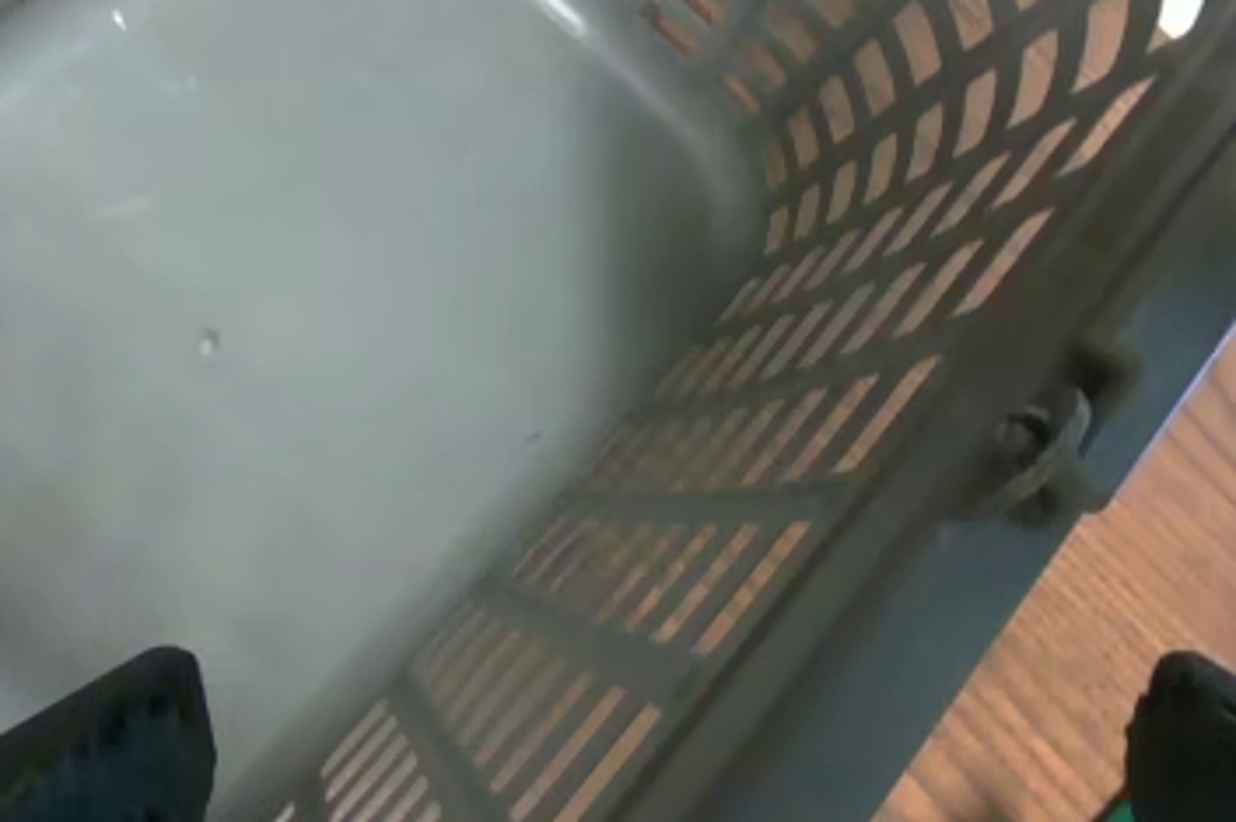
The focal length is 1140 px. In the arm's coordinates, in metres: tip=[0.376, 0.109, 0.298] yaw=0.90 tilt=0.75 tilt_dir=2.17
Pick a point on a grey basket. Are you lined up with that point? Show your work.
Grey basket: pixel (495, 309)
Going straight down, the gripper lands at: (425, 636)
Error right in the picture ≈ 0.017 m
Error up in the picture ≈ 0.107 m
Picture right, in the arm's axes = (cos(yaw), sin(yaw)) = (cos(0.90), sin(0.90)) = (0.622, 0.783)
Picture up, in the arm's axes = (-sin(yaw), cos(yaw)) = (-0.783, 0.622)
Move = error right * picture right + error up * picture up = 0.017 * (0.622, 0.783) + 0.107 * (-0.783, 0.622) = (-0.073, 0.080) m
Target = tip + move = (0.376, 0.109) + (-0.073, 0.080) = (0.303, 0.189) m
Distance to move = sqrt((-0.073)^2 + 0.080^2) = 0.108 m
Lined up (within 0.02 m)? 0.108 >= 0.02, so no
